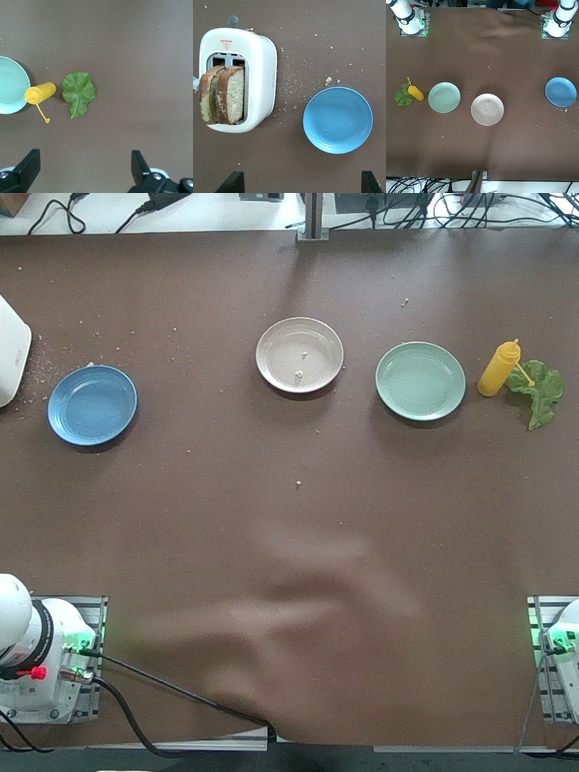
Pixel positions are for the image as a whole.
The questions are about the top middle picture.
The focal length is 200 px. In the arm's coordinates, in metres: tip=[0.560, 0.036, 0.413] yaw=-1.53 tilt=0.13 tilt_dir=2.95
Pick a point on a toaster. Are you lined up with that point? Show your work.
Toaster: at (262, 77)
Where the gripper would land: (316, 90)
Error right in the picture ≈ -0.112 m
Error up in the picture ≈ 0.055 m
Picture right, in the arm's axes = (cos(yaw), sin(yaw)) = (cos(-1.53), sin(-1.53)) = (0.041, -0.999)
Picture up, in the arm's axes = (-sin(yaw), cos(yaw)) = (0.999, 0.041)
Move = error right × picture right + error up × picture up = -0.112 × (0.041, -0.999) + 0.055 × (0.999, 0.041) = (0.050, 0.114) m
Goal = tip + move = (0.560, 0.036) + (0.050, 0.114) = (0.610, 0.150) m
Distance to move = √(0.050² + 0.114²) = 0.124 m
Lined up (within 0.02 m)? 0.124 ≥ 0.02, so no
